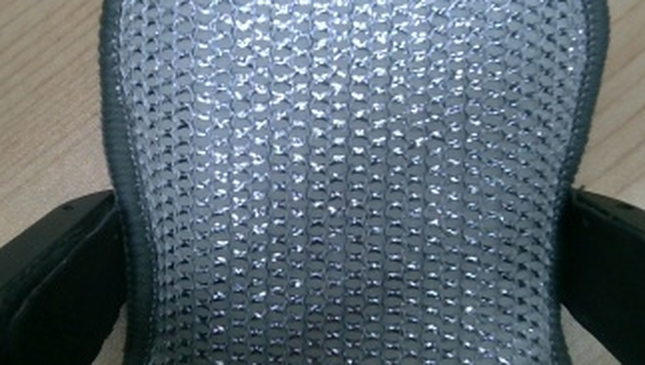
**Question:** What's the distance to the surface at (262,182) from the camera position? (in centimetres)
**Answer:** The depth is 7.4 cm.

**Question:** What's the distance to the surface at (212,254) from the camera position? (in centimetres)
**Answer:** The depth is 7.4 cm.

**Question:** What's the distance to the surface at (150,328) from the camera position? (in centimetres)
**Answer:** The depth is 7.5 cm.

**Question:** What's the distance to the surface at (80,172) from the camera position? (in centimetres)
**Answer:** The depth is 9.3 cm.

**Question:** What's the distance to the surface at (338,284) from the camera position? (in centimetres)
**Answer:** The depth is 7.5 cm.

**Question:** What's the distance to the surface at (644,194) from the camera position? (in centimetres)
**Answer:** The depth is 10.1 cm.

